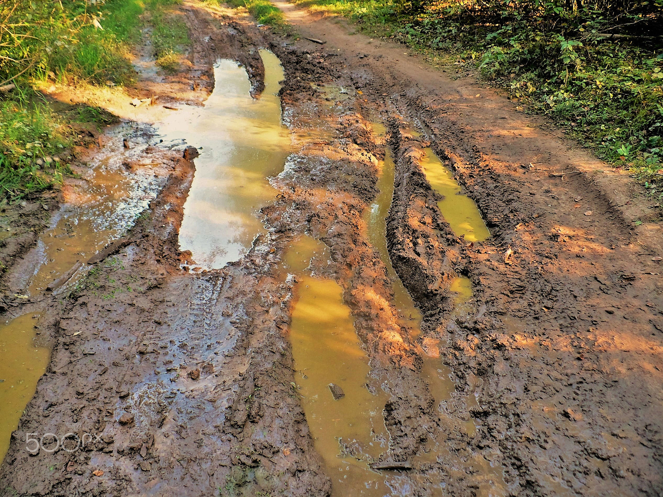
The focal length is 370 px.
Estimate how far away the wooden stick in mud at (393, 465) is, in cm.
299.6
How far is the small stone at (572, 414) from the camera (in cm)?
313.9
